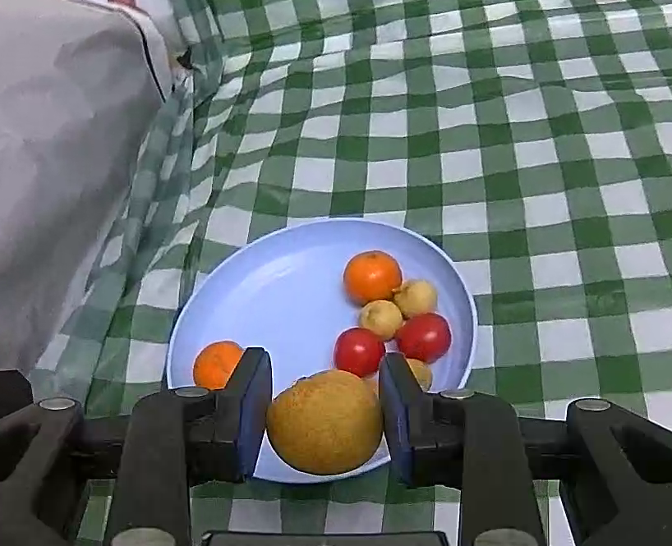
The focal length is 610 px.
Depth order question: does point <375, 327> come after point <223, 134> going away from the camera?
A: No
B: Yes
A
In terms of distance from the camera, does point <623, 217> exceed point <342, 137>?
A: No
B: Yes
A
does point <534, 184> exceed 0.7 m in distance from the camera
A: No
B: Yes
A
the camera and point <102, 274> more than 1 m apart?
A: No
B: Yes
A
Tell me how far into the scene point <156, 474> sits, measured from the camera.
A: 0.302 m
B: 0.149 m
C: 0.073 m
C
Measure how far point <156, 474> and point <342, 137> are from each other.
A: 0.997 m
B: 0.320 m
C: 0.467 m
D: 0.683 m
C
